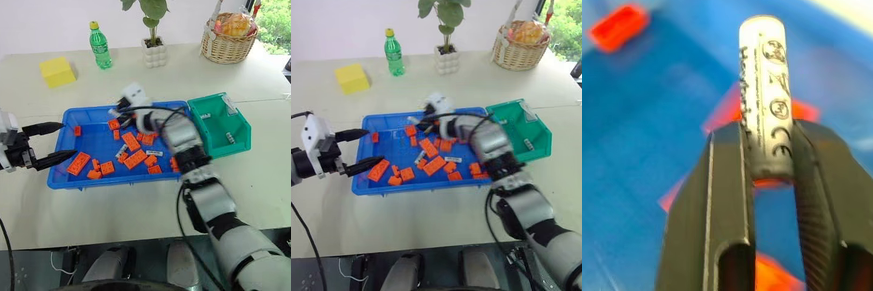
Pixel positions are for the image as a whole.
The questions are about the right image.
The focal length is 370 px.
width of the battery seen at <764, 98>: 1.4 cm.
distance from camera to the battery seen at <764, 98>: 9.9 cm.
